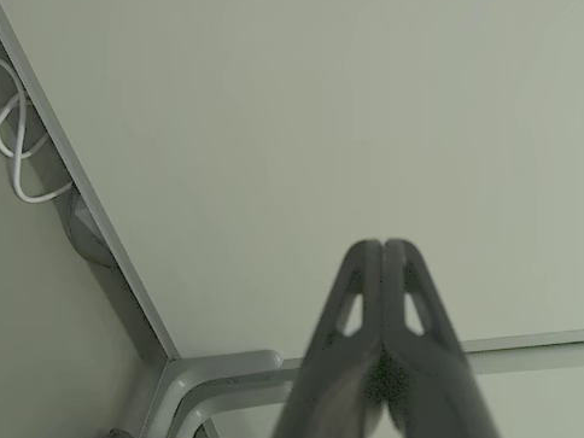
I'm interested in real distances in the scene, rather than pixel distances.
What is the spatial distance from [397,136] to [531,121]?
163mm

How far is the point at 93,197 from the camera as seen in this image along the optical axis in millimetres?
845

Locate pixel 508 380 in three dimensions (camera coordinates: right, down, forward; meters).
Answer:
(0.349, 0.263, 0.911)

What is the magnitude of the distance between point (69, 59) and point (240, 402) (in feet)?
1.987

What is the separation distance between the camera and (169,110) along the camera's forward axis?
0.750 metres

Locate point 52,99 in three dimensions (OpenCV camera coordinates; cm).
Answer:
(-28.4, -14.5, 76.9)

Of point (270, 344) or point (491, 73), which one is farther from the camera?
point (270, 344)

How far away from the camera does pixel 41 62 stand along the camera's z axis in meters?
0.743

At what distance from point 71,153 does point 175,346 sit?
35.5cm

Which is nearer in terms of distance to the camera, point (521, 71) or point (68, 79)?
point (521, 71)

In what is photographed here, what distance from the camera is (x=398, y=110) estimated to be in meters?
0.695

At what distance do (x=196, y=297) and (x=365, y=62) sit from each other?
1.473 feet

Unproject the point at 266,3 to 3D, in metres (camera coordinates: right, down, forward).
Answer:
(-0.026, -0.236, 0.654)

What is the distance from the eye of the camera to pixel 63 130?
79.2 centimetres

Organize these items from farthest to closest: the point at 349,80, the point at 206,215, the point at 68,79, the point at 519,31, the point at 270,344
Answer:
the point at 270,344
the point at 206,215
the point at 68,79
the point at 349,80
the point at 519,31

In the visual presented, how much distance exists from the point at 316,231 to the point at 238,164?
13.8 centimetres

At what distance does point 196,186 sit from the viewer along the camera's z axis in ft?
2.650

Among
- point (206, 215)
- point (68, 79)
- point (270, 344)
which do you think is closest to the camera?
point (68, 79)

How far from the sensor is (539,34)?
61.3cm

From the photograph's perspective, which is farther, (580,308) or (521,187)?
(580,308)

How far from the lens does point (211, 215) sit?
2.720 feet

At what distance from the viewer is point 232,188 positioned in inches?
31.51

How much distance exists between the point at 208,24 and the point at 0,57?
0.308m
